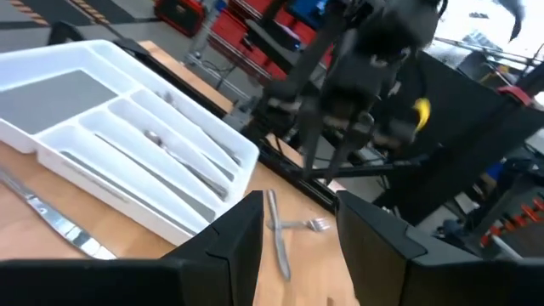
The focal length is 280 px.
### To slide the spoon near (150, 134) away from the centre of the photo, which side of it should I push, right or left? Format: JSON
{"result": "right"}

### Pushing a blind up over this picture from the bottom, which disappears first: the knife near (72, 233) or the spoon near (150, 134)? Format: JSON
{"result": "the knife"}

